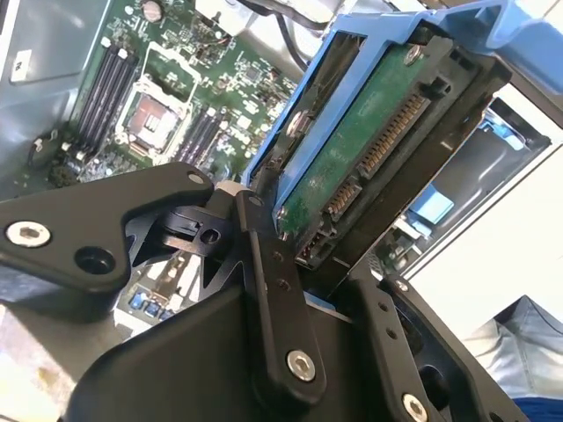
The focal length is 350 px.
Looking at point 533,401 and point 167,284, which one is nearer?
point 167,284

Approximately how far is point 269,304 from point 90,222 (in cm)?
4.2

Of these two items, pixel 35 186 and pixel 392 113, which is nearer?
pixel 392 113

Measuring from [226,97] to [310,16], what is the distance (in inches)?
6.72

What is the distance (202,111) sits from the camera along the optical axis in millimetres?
434

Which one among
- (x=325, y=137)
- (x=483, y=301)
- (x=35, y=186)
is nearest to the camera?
(x=325, y=137)

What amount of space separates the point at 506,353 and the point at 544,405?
16.3 cm

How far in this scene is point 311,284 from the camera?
4.41 inches

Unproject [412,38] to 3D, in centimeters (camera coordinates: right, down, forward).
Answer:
(3.7, -4.8, 9.6)

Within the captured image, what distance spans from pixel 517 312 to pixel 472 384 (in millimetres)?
1161

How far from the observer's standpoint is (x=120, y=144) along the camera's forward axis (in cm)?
46.4

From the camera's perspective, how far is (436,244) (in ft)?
1.095

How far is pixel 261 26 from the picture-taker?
1.309ft

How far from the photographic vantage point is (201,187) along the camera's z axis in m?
0.109

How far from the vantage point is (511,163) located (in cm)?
30.6

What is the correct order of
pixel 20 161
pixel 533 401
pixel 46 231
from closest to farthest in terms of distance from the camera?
pixel 46 231 < pixel 20 161 < pixel 533 401

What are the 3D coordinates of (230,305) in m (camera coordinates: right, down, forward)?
(-0.011, 0.022, 0.080)

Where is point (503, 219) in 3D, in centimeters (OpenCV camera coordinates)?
(32.7, 1.4, 50.5)

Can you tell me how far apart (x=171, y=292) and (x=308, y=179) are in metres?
0.386

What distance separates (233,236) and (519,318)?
1171 mm

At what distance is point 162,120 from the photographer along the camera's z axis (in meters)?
0.444

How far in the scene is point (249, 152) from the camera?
1.500 feet

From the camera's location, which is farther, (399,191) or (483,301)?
(483,301)
